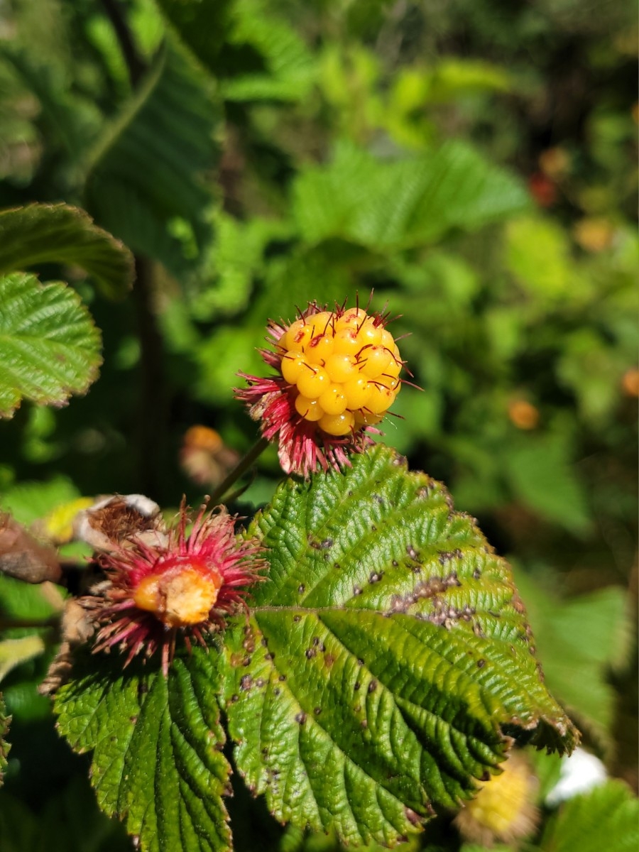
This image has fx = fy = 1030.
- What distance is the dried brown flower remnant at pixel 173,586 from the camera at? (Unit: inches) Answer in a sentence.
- The depth of the dried brown flower remnant at pixel 173,586 is 4.8 inches.
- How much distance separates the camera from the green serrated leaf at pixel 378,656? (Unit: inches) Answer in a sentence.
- As far as I can tell, the green serrated leaf at pixel 378,656 is 5.1 inches from the camera.
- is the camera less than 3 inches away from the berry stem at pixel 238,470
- No
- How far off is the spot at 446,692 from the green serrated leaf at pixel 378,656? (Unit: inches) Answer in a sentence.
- Between the green serrated leaf at pixel 378,656 and the spot at 446,692, the distance is 0.4 inches.
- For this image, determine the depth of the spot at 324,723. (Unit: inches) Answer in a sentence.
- In this image, the depth of the spot at 324,723 is roughly 5.1 inches.
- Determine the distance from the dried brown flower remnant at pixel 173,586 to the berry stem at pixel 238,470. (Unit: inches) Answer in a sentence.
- The dried brown flower remnant at pixel 173,586 and the berry stem at pixel 238,470 are 0.8 inches apart.
